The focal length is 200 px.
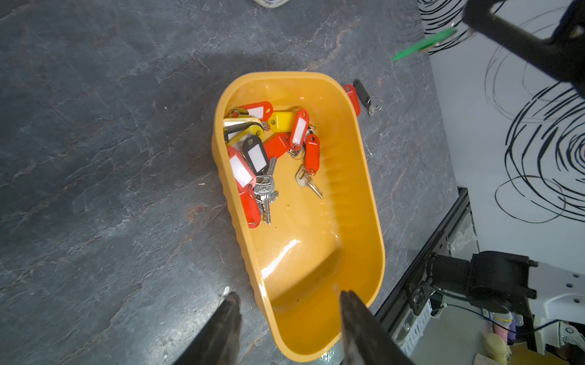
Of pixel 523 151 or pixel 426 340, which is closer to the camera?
pixel 426 340

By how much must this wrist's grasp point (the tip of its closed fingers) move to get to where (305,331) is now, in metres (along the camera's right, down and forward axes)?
(0.015, 0.094, 0.119)

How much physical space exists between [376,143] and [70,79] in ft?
1.269

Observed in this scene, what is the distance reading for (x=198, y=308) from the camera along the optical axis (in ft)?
0.636

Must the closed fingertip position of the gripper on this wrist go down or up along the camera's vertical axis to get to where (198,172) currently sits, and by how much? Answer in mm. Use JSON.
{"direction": "up", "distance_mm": 61}

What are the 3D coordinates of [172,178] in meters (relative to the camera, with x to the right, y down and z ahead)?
(-0.108, -0.005, 0.188)

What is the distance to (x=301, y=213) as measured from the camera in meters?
0.263

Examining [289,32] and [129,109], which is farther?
[289,32]

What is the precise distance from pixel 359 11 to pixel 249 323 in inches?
18.87

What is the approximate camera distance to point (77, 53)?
15.7cm

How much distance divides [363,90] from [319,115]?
14.7cm

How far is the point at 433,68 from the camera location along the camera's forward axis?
1.740 feet

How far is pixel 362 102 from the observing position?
348mm

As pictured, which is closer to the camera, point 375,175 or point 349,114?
point 349,114

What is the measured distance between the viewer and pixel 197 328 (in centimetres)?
19.2

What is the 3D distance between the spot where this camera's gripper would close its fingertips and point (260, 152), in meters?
0.147

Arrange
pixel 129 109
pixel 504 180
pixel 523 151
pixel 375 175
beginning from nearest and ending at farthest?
pixel 129 109, pixel 375 175, pixel 523 151, pixel 504 180

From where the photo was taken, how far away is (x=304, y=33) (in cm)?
28.6

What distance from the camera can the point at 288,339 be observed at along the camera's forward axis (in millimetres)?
197

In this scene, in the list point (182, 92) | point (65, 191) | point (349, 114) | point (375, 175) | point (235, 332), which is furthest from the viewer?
point (375, 175)

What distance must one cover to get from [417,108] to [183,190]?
505 millimetres

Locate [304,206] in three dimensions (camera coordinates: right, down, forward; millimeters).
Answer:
(19, 28, 266)

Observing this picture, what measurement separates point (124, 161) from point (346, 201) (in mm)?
237

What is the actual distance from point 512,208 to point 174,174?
780 mm

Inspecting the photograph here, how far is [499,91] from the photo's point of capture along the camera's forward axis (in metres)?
0.472

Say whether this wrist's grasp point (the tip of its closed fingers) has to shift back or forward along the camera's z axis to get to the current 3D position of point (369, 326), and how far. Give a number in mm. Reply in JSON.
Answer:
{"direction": "back", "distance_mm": 26}

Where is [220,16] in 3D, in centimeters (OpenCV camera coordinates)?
(-7.5, -17.0, 22.1)
